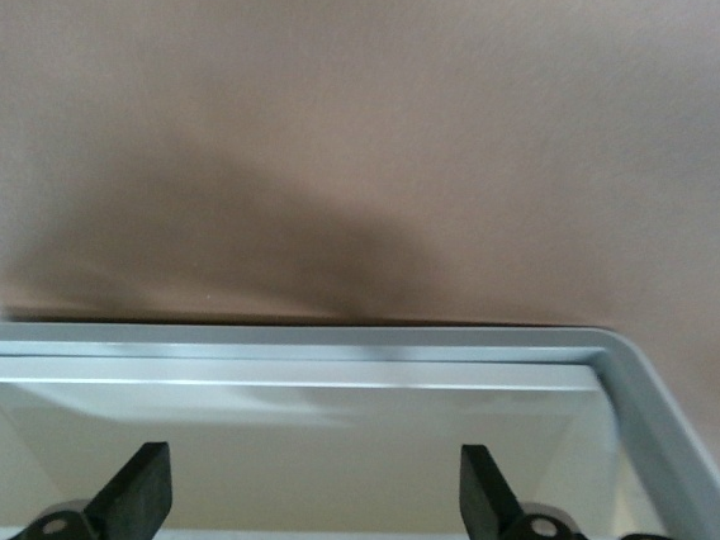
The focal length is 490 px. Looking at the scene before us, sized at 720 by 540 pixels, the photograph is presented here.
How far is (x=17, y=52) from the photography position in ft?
0.463

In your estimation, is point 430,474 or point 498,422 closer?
point 498,422

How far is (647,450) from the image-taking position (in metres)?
0.164

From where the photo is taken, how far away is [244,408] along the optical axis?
200 mm

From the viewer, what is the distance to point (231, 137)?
0.156 meters

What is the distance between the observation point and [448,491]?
9.51 inches

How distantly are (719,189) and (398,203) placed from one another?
0.339 ft

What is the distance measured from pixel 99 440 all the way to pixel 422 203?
174mm

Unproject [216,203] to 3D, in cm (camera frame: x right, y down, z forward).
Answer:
(-5.0, -2.3, 17.0)

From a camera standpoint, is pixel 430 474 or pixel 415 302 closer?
pixel 415 302

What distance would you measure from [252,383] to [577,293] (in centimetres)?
12.9

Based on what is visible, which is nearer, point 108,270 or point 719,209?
point 719,209

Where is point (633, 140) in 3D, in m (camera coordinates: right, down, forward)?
(0.083, -0.040, 0.152)

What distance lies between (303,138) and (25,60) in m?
0.084

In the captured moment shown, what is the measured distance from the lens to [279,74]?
143 millimetres

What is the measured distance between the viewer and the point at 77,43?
5.48 inches

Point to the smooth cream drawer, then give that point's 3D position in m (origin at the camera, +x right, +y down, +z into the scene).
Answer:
(279, 446), at (-0.036, 0.080, 0.217)

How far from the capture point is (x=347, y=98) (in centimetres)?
14.7
